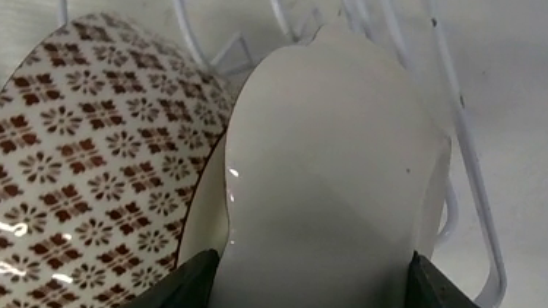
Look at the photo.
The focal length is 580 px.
Prompt: If a pan meant to centre the brown-patterned bowl at (84, 170) went the wrong way, which edge of the view would the brown-patterned bowl at (84, 170) drift toward, left or right?
(A) left
(B) right
Response: A

Prompt: Would the brown-patterned bowl at (84, 170) be right of centre in a horizontally flipped copy of this image?
(A) no
(B) yes
Response: B

